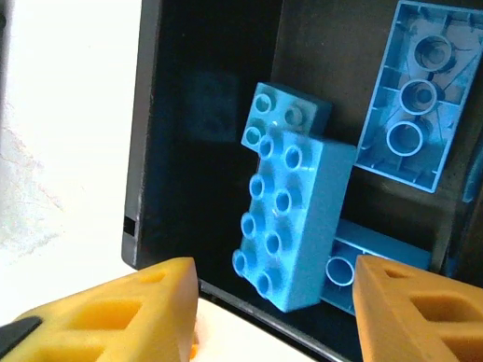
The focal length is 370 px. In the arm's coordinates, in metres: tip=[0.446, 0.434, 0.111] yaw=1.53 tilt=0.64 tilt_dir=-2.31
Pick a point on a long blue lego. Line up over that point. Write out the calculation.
Long blue lego: at (296, 204)
Going straight down, the gripper lands at: (367, 204)
Gap right in the image ≈ -0.016 m
Gap up in the image ≈ 0.007 m
Image right, in the arm's axes = (cos(yaw), sin(yaw)) = (cos(1.53), sin(1.53)) = (0.041, 0.999)
Image up, in the arm's axes = (-sin(yaw), cos(yaw)) = (-0.999, 0.041)
Move = gap right × image right + gap up × image up = -0.016 × (0.041, 0.999) + 0.007 × (-0.999, 0.041) = (-0.008, -0.016) m
Goal = tip + move = (0.446, 0.434) + (-0.008, -0.016) = (0.438, 0.418) m
Distance to move = √((-0.008)² + (-0.016)²) = 0.018 m
Already lined up (within 0.02 m)? 0.018 < 0.02, so yes
